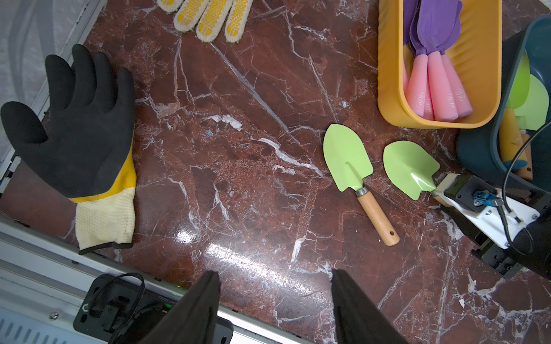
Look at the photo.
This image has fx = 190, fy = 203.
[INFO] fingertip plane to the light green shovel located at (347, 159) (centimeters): 22.3
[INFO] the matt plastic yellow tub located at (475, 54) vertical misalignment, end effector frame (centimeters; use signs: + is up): 10.5
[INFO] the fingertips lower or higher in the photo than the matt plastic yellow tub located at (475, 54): lower
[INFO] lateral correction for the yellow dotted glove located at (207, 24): left
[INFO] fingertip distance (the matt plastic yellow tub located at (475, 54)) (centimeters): 44.4
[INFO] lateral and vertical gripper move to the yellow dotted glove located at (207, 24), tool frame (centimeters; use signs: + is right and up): -9.7, 14.0
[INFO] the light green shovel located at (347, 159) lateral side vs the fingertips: right
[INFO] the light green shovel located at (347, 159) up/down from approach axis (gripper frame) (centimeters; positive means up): -3.7
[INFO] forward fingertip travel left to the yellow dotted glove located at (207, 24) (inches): 11.0
